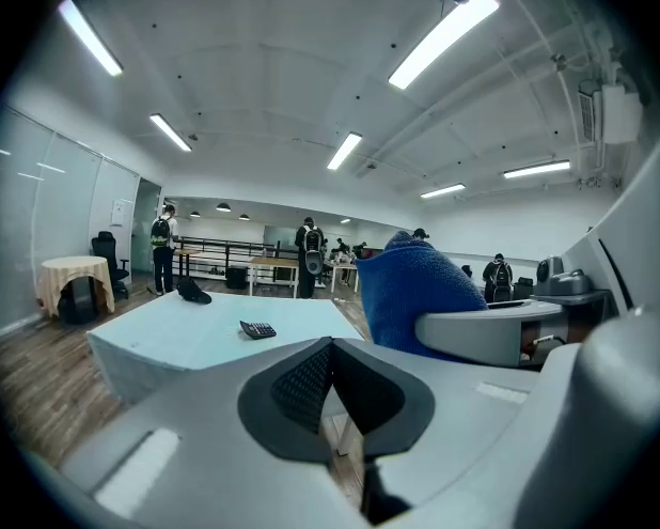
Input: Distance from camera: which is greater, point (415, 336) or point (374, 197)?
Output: point (374, 197)
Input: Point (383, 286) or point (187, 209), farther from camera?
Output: point (187, 209)
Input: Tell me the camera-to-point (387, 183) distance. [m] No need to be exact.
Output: 4.5
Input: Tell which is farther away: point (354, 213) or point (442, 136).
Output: point (354, 213)
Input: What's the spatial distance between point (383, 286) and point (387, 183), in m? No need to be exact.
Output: 5.4
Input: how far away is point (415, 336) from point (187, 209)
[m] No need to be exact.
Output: 7.6
